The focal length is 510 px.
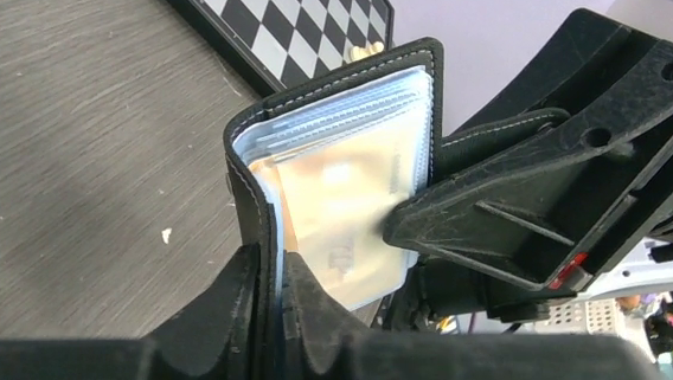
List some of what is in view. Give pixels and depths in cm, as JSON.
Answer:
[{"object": "orange-gold credit card", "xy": [337, 205], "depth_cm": 16.2}]

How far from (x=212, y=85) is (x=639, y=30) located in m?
0.265

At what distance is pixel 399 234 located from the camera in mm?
181

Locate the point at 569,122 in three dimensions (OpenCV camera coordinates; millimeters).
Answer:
(82, -24, 193)

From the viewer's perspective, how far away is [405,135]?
0.159 metres

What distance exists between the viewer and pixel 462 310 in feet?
1.748

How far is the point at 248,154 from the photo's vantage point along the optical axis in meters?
0.140

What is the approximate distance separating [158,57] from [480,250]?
0.801 feet

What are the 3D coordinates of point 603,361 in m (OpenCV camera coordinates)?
(0.017, 0.011, 0.036)

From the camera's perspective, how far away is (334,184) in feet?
0.513

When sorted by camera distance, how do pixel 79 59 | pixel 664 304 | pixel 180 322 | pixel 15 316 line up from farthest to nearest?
pixel 664 304 → pixel 79 59 → pixel 15 316 → pixel 180 322

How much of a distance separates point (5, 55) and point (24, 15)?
0.029 m

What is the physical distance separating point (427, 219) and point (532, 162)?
41 mm

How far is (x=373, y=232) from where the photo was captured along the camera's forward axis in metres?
0.182

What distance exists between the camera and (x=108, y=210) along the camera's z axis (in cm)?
27.2

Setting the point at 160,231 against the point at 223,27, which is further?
the point at 223,27

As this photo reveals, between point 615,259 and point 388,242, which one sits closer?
point 388,242

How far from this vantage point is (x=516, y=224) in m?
0.207
